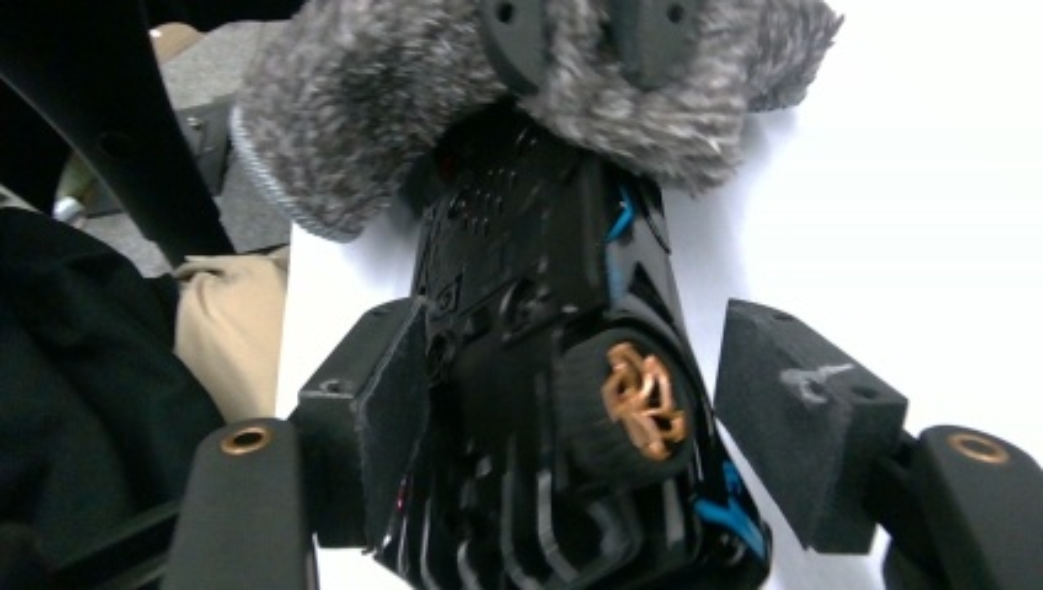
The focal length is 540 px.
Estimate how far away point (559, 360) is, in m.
0.083
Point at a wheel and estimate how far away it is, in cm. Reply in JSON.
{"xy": [623, 389], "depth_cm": 7.6}
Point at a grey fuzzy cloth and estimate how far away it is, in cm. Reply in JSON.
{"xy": [370, 74], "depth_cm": 12.2}
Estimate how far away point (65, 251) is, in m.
0.250
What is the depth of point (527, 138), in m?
0.117
